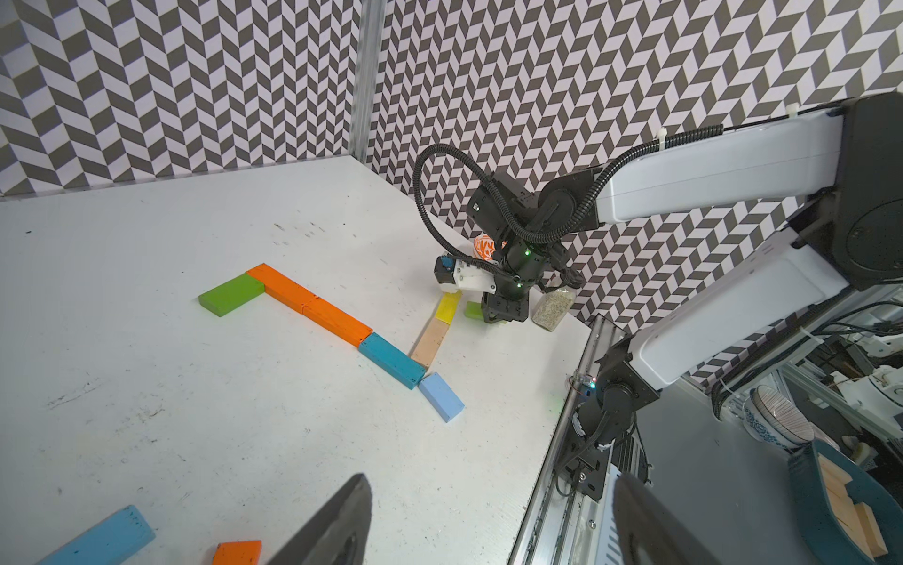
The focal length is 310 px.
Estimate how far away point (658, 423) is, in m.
0.56
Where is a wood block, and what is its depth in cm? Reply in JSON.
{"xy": [434, 334], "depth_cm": 48.4}
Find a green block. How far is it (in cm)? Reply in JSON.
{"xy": [233, 293], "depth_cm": 39.6}
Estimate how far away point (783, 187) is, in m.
0.25
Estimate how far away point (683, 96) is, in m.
0.52
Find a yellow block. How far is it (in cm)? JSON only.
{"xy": [447, 309], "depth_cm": 53.3}
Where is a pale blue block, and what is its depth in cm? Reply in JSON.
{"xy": [440, 395], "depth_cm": 41.5}
